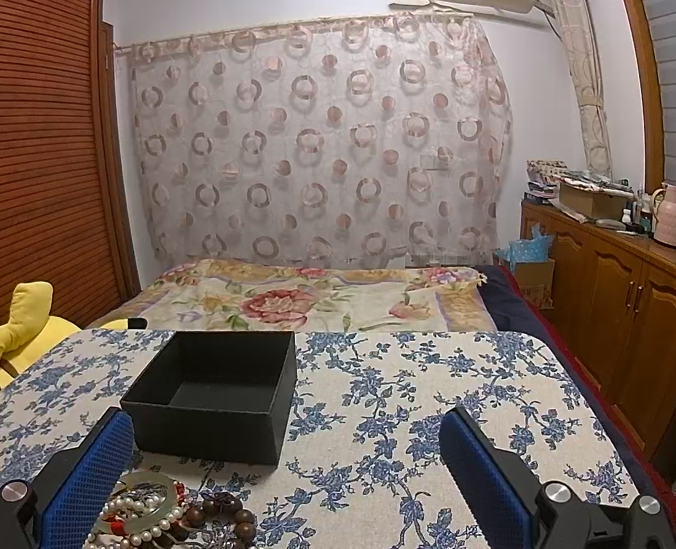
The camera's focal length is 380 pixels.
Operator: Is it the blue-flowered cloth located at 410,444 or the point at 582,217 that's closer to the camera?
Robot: The blue-flowered cloth located at 410,444
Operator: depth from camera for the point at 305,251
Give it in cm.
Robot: 227.9 cm
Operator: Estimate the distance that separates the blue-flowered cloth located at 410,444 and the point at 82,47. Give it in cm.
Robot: 157.0 cm
